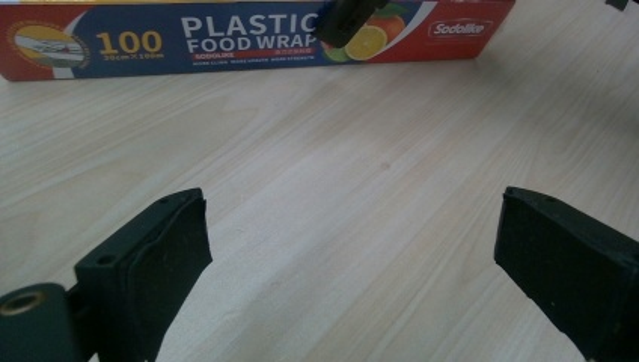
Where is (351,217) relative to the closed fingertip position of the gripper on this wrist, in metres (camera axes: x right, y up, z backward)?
(0.009, -0.014, -0.079)

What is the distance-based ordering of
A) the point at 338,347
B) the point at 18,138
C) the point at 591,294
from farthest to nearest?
the point at 18,138
the point at 338,347
the point at 591,294

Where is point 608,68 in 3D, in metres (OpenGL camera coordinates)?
(0.263, 0.103, -0.297)

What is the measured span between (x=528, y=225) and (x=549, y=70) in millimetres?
272

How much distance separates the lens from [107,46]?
7.67 inches

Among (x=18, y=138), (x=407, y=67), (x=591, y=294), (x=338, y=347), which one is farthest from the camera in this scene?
(x=407, y=67)

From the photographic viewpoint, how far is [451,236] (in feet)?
0.643

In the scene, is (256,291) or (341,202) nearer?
(256,291)

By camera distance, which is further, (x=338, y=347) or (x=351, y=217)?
(x=351, y=217)

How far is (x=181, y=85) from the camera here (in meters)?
0.219

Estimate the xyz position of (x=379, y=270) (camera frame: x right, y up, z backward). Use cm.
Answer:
(3.3, -4.9, -18.0)

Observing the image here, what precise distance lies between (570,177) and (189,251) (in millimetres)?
259

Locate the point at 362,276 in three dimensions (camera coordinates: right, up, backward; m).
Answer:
(0.023, -0.052, -0.177)

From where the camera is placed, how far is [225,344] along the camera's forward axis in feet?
0.502

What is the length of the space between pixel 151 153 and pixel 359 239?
132mm

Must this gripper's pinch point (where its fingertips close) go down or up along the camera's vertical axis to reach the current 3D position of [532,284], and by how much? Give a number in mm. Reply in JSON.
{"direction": "down", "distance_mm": 19}

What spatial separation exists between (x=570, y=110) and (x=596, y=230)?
0.818 feet

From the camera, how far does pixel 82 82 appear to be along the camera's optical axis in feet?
0.684

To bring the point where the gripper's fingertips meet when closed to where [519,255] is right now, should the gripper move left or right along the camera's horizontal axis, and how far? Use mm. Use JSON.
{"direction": "right", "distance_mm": 44}

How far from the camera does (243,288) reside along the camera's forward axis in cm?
16.6

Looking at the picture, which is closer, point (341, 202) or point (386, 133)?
point (341, 202)

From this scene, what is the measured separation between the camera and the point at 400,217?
0.197 meters

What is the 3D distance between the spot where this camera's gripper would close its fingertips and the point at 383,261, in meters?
0.083

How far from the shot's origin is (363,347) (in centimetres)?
16.1

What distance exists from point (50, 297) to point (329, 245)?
0.450 ft

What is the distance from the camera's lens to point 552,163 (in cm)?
23.5

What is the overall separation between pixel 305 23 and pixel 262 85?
0.162 ft
